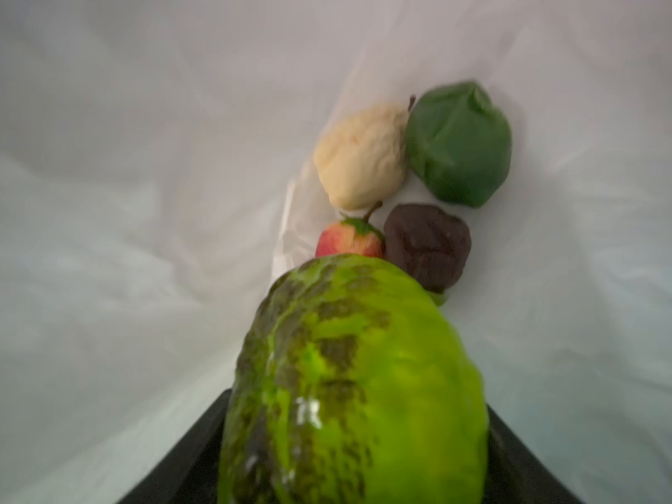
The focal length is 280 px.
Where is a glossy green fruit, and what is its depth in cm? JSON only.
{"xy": [355, 384], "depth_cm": 6.2}
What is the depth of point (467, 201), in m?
0.190
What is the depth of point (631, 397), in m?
0.155
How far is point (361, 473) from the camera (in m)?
0.057
